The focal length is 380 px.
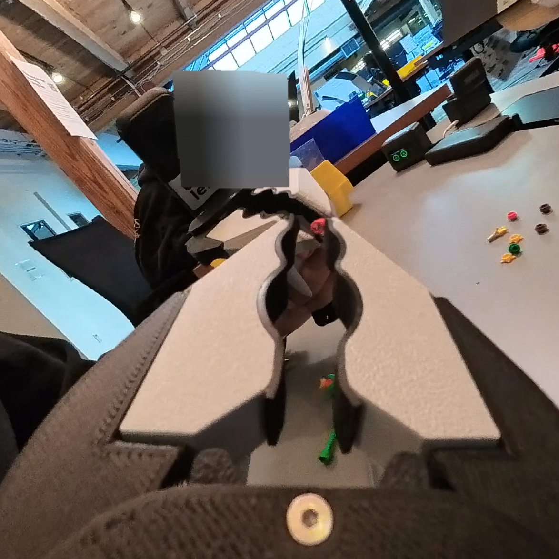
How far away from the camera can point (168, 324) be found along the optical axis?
8.9cm

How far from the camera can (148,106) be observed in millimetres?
244

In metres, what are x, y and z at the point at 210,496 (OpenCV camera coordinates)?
(-0.009, 0.029, 0.055)

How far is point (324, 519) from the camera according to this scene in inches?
2.10

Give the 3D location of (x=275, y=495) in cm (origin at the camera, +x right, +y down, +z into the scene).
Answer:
(0.0, 2.9, 5.5)

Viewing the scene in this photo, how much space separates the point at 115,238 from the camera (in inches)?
61.64

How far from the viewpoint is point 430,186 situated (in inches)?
20.16

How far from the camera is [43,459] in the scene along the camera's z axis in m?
0.066

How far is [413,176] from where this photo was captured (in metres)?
0.613

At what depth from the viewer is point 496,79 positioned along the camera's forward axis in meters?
3.095

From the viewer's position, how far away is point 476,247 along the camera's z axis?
308mm

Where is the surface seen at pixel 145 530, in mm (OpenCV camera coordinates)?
(-16, 31, 53)
